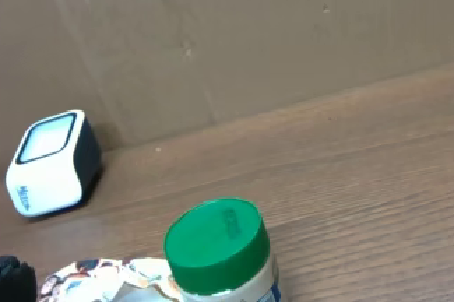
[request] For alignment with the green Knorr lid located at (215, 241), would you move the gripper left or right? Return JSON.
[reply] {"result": "left"}
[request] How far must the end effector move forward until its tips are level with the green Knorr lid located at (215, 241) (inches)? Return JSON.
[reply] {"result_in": 6.0}
